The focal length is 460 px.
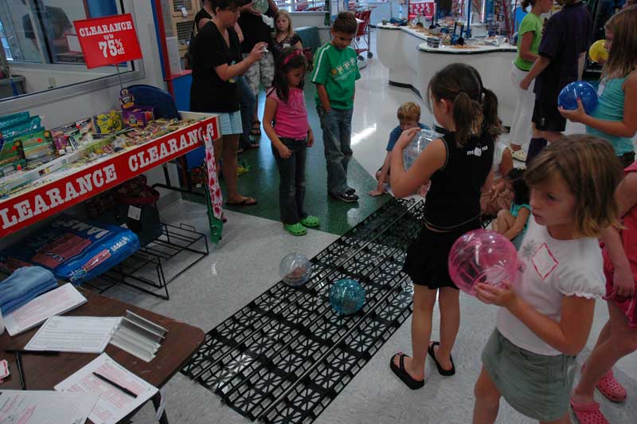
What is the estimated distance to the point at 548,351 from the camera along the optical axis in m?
1.24

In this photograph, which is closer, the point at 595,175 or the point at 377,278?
the point at 595,175

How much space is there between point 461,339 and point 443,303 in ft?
1.76

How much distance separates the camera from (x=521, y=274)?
1.24 meters

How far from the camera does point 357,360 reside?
220cm

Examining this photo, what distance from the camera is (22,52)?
12.6 ft

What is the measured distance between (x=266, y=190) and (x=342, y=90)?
3.88ft

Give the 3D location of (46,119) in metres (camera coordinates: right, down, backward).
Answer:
(-1.67, -0.57, -2.84)

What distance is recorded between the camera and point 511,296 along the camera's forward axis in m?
1.10

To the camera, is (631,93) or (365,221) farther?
(365,221)

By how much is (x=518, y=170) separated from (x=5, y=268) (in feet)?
9.45

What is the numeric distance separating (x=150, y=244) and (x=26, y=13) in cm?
231

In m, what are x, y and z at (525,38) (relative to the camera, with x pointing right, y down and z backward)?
(1.76, -1.47, -3.91)

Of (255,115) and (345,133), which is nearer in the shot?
(345,133)

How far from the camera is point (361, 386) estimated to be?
2055 mm

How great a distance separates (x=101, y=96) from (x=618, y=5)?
25.7ft

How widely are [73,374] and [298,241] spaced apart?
210cm

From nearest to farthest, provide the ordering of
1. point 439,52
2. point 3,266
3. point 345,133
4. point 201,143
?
point 3,266, point 201,143, point 345,133, point 439,52

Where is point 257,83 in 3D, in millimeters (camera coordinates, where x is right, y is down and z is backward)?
(-663, -1399, -5027)

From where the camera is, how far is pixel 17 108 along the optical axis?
2.67m

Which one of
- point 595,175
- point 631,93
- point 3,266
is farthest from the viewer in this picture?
point 3,266

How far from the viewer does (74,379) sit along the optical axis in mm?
1241

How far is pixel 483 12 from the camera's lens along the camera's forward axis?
6484 millimetres
